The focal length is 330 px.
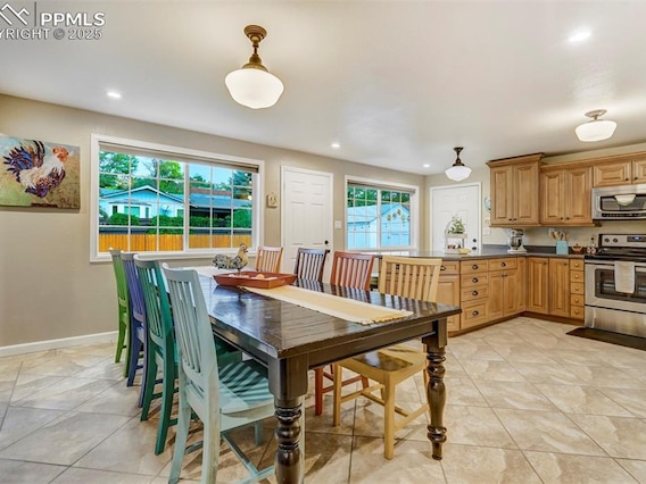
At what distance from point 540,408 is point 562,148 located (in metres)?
3.97

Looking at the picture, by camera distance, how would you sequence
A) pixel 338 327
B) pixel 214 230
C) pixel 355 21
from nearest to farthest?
pixel 338 327 → pixel 355 21 → pixel 214 230

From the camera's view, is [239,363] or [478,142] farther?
[478,142]

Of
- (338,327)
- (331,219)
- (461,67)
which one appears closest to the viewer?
(338,327)

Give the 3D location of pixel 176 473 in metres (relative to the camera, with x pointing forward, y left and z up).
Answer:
(1.48, 0.64, -1.02)

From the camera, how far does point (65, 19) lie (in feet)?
6.72

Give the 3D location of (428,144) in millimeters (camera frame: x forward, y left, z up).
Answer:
(4590, -1453, 1343)

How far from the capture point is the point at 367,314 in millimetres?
1553

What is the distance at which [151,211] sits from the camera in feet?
12.7

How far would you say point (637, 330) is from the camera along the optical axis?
3736mm

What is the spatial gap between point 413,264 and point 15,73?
337 cm

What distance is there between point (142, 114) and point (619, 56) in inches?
162

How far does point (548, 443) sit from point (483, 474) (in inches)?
20.8

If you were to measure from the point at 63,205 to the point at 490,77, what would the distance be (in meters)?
4.03

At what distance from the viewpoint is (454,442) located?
183 cm

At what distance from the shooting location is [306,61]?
7.97 ft

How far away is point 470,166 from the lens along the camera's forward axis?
589cm

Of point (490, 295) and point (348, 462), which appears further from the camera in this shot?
point (490, 295)

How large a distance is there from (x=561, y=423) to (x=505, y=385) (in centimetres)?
52

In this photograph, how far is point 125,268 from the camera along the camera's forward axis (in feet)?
7.62

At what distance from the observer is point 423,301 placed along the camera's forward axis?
1.84 meters

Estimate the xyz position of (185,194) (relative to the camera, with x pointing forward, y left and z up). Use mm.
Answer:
(4092, 1671, 577)

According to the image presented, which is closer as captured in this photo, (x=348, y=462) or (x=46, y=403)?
(x=348, y=462)
